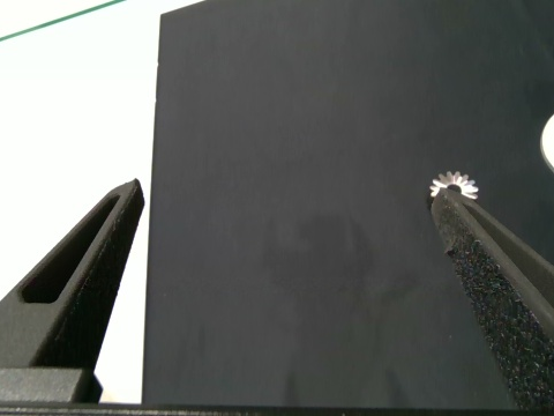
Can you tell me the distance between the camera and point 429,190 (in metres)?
0.476

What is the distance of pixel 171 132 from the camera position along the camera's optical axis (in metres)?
0.605

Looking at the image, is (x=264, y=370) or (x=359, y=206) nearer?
(x=264, y=370)

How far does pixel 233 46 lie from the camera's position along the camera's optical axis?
2.180 feet

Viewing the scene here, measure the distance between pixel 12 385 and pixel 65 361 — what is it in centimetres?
1.3

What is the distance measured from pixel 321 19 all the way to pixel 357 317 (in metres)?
0.502

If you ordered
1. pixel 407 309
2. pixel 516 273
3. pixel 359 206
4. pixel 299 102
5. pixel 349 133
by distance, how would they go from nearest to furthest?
1. pixel 516 273
2. pixel 407 309
3. pixel 359 206
4. pixel 349 133
5. pixel 299 102

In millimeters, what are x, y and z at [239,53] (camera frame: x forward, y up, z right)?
(654, 271, -66)

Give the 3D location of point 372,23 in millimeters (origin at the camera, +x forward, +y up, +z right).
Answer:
(621, 303, 156)

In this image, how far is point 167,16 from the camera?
74.5 cm

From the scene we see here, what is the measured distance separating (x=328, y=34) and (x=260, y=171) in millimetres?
280

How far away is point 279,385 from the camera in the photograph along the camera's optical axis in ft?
1.342

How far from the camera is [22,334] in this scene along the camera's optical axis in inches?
2.66

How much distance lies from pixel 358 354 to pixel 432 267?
0.422 feet

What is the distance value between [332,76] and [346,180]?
0.188 meters

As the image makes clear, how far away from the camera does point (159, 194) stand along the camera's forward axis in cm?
55.5

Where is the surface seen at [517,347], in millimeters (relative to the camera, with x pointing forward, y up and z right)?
(86, -31, 54)

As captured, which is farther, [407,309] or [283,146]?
[283,146]

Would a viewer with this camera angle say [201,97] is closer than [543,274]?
No

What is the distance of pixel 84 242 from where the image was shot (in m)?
0.092

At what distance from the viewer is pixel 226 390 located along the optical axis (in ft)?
1.368

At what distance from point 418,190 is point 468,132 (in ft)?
0.355

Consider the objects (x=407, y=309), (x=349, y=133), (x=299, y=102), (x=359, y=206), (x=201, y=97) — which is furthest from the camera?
(x=201, y=97)
